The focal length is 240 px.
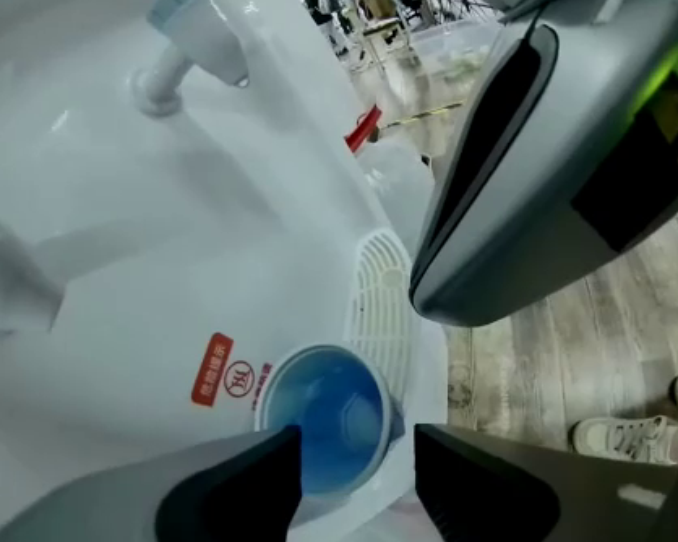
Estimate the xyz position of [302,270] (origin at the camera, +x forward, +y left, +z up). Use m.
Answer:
(0.170, 0.025, 0.001)

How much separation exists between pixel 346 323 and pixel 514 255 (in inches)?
6.59

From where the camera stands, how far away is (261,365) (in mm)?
125

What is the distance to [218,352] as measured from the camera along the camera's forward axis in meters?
0.11

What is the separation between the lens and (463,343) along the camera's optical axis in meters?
0.55

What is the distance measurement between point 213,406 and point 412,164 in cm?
45.4

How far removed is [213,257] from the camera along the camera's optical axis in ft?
0.38

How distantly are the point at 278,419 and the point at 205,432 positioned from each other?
0.127 ft

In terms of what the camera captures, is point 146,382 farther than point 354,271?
No

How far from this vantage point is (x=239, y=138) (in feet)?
0.46

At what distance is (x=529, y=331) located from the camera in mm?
475

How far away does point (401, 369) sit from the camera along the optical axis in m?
0.17

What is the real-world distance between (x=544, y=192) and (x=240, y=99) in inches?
6.80

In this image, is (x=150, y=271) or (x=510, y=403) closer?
(x=150, y=271)

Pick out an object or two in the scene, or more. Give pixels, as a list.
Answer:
- blue tap [197,38]
- blue cup [328,419]

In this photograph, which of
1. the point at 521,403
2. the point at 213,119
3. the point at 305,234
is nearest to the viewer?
the point at 213,119

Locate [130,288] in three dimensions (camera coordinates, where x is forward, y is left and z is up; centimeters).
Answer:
(8.0, 8.1, -0.4)

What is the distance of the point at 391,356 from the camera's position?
0.18 meters
